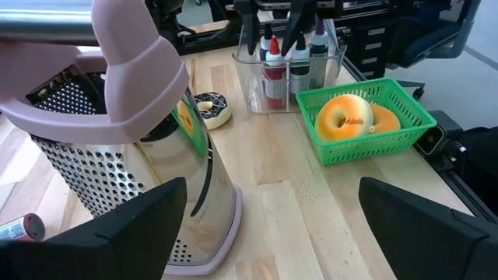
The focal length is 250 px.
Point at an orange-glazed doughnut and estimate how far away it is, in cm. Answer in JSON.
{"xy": [345, 117], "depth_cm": 34.6}
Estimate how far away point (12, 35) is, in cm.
14.3
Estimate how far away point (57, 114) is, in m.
0.147
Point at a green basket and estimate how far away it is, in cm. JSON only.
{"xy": [381, 90], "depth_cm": 38.8}
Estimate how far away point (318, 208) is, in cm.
30.8
